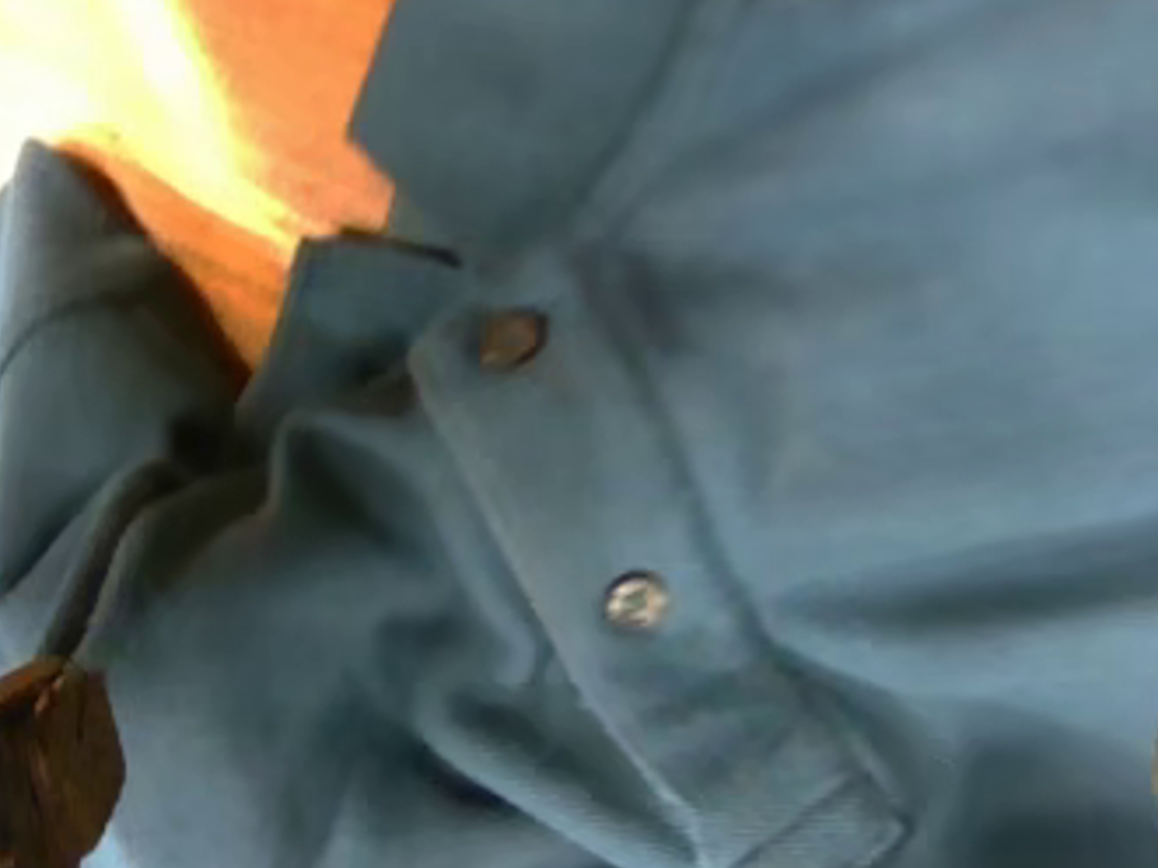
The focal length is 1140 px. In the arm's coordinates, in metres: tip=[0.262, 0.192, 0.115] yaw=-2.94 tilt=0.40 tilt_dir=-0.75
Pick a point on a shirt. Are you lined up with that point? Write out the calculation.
Shirt: pixel (1054, 292)
Going straight down, the gripper lands at: (796, 422)
Offset right in the image ≈ 0.045 m
Offset up in the image ≈ 0.026 m
Image right, in the arm's axes = (cos(yaw), sin(yaw)) = (cos(-2.94), sin(-2.94)) = (-0.980, -0.200)
Image up, in the arm's axes = (-sin(yaw), cos(yaw)) = (0.200, -0.980)
Move = offset right × image right + offset up × image up = 0.045 × (-0.980, -0.200) + 0.026 × (0.200, -0.980) = (-0.039, -0.034) m
Target = tip + move = (0.262, 0.192) + (-0.039, -0.034) = (0.223, 0.158) m
Length of the move = √((-0.039)² + (-0.034)²) = 0.052 m
Lined up (within 0.02 m)? 0.052 ≥ 0.02, so no
